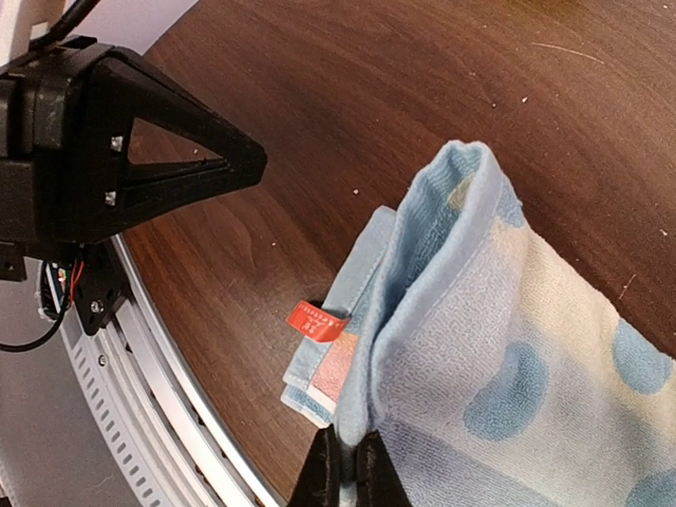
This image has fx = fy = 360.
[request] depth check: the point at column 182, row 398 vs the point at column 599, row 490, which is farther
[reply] the point at column 182, row 398
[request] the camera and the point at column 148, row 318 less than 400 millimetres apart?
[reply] yes
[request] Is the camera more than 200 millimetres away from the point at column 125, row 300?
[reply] yes
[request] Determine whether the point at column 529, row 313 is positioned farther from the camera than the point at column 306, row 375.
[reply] no
